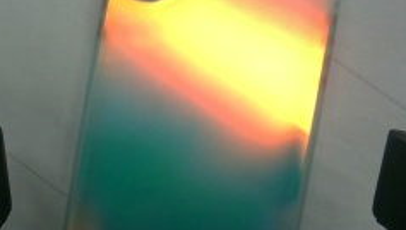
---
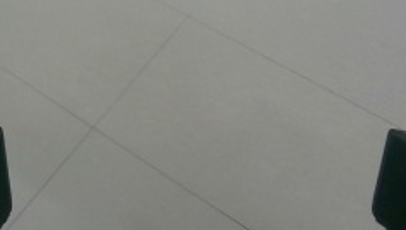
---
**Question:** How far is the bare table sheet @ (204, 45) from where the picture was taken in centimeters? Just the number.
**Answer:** 22.3

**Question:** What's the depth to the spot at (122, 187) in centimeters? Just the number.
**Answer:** 17.7

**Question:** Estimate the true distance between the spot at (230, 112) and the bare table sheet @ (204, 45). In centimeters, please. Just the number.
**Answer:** 4.6

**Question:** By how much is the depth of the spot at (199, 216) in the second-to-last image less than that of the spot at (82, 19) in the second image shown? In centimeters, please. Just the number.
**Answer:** 9.1

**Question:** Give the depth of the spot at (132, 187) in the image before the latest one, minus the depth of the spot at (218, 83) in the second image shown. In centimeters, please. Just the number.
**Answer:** -8.4

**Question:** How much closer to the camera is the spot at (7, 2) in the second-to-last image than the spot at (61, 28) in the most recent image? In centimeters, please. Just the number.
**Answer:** 9.0

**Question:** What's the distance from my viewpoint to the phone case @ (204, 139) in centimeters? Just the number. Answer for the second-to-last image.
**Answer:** 13.0

